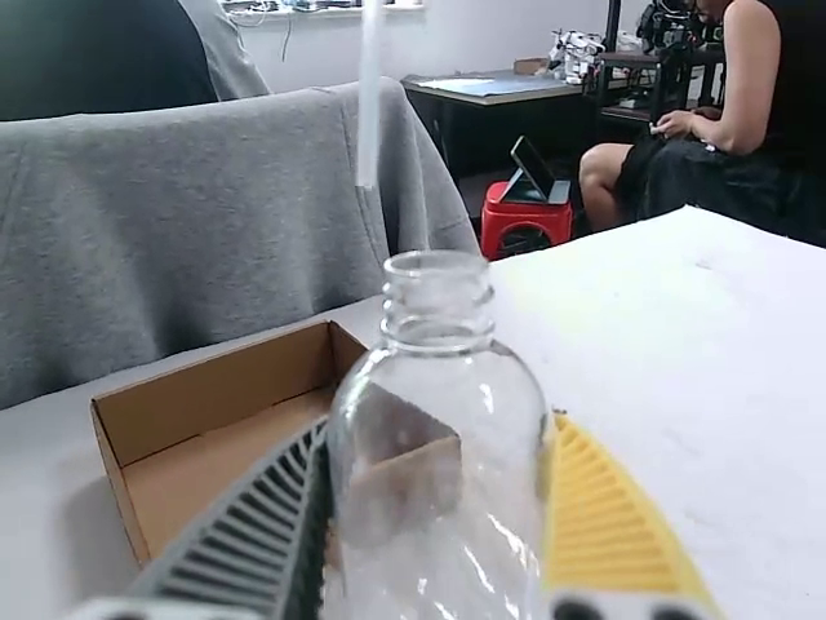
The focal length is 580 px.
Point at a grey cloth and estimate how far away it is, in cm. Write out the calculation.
Pixel: (164, 233)
Edge pixels: (174, 110), (241, 334)
Size in pixels = sqrt((241 - 174)^2 + (334 - 110)^2) = 234 px
Physical size ≈ 18.9 cm
Depth = focal length * physical size / size in pixels = 580 * 18.9 / 234 = 46.8 cm
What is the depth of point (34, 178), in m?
0.396
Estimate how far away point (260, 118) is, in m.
0.446
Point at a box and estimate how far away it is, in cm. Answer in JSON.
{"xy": [178, 433], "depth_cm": 39.2}
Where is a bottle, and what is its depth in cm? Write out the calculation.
Pixel: (440, 438)
Edge pixels: (328, 435), (550, 435)
Size in pixels = 550 - 328 = 222 px
Physical size ≈ 4.1 cm
Depth = focal length * physical size / size in pixels = 580 * 4.1 / 222 = 10.7 cm
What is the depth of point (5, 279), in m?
0.416
